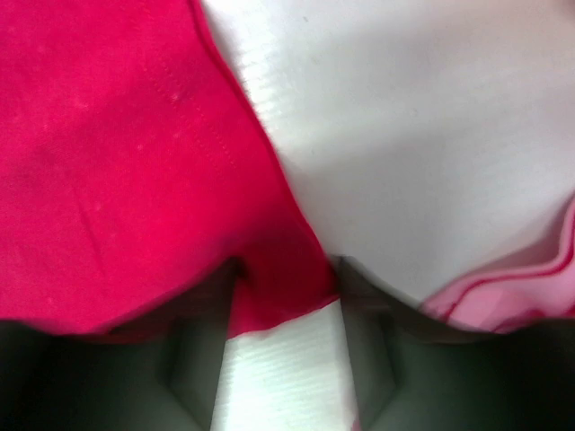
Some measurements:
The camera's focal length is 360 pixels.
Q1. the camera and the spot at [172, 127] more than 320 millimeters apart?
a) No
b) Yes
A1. a)

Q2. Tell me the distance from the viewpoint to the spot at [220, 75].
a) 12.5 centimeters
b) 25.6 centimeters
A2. a)

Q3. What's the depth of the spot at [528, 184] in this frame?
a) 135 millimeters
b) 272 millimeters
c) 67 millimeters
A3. a)

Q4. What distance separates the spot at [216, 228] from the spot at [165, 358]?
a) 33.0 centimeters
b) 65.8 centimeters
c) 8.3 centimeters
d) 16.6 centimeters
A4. c)

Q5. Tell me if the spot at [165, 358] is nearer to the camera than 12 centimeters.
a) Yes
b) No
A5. a)

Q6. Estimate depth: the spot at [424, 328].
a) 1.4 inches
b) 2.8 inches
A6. b)

